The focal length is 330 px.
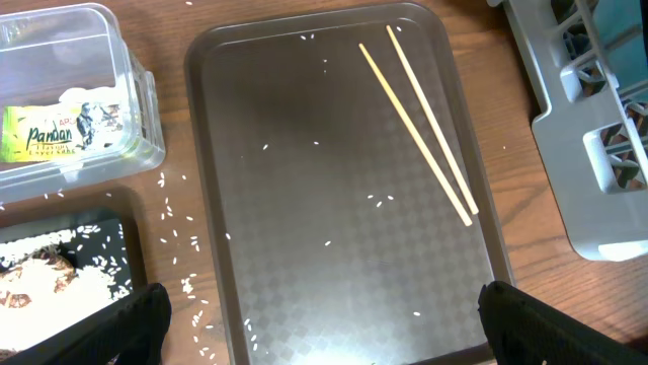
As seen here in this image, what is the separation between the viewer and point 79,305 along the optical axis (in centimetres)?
31.5

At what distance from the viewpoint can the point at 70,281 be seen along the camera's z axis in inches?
12.37

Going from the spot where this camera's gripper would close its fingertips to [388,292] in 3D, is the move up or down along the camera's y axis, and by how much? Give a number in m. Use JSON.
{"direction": "down", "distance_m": 0.082}

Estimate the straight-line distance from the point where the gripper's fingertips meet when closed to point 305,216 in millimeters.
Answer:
258

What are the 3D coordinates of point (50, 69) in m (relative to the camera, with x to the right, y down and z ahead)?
(-0.275, -0.112, 0.323)

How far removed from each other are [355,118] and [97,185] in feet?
0.933

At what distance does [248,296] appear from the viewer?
0.335 metres

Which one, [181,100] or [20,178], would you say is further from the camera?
[181,100]

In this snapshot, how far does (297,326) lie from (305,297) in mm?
30

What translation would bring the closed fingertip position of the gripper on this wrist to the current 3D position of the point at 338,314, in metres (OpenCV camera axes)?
(0.013, 0.103, 0.245)

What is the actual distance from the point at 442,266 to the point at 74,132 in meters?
0.401

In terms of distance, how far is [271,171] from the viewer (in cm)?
35.6

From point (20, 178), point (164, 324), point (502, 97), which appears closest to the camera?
point (164, 324)

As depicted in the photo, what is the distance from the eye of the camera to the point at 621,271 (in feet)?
1.234

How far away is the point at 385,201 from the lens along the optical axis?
0.361 m

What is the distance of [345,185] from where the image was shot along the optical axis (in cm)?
36.0

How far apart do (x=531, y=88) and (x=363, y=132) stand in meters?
0.220

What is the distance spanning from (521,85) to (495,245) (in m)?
0.200

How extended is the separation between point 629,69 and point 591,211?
0.140 meters

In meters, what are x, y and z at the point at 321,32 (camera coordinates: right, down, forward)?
(-0.006, -0.175, 0.384)

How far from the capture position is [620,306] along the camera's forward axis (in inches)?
14.56

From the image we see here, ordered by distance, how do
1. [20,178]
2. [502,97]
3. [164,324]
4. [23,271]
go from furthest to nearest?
[502,97] > [23,271] > [20,178] > [164,324]

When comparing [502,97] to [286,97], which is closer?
[286,97]

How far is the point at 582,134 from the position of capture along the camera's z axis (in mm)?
336

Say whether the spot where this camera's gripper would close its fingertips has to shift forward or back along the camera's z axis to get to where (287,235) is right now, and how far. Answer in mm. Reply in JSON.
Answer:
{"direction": "forward", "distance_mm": 252}

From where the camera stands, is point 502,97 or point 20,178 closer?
point 20,178

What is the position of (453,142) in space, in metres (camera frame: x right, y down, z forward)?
(0.145, -0.046, 0.377)
